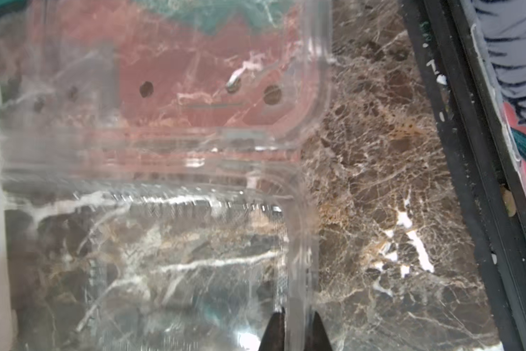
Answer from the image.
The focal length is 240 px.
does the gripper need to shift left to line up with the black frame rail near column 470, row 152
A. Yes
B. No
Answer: B
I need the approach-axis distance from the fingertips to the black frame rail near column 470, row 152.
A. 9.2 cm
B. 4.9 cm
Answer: A
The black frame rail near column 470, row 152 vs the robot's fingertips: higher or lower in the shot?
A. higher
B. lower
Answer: A
